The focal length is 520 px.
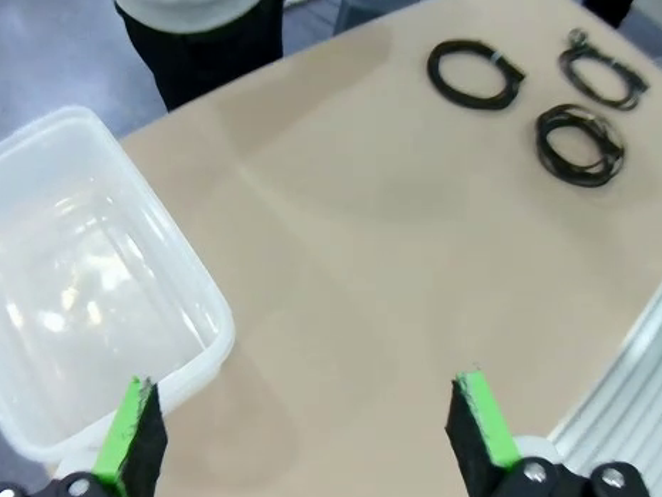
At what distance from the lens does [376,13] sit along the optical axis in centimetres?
161.7

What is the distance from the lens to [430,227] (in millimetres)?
600

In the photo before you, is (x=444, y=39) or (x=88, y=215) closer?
(x=88, y=215)

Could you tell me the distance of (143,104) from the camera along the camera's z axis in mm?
1868

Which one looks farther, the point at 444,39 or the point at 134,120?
the point at 134,120

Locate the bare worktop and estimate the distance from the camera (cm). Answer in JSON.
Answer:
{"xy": [350, 261], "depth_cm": 56.5}

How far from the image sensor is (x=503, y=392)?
50.3 centimetres

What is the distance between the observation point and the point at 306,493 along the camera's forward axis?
17.14 inches

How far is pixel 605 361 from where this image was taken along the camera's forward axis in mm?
531

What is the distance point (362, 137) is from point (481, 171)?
0.534 feet

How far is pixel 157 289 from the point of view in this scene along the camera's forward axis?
0.515 m

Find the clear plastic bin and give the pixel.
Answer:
(201, 309)

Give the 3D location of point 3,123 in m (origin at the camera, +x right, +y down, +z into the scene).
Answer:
(-1.319, -0.514, 1.756)

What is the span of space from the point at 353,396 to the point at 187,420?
0.531 ft

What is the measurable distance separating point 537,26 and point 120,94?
1.609m

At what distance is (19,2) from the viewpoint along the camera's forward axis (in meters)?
2.177

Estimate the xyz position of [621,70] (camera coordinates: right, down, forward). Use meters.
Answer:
(0.546, -0.331, 0.822)

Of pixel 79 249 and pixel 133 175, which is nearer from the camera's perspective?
pixel 133 175

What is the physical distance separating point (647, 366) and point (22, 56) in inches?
99.23
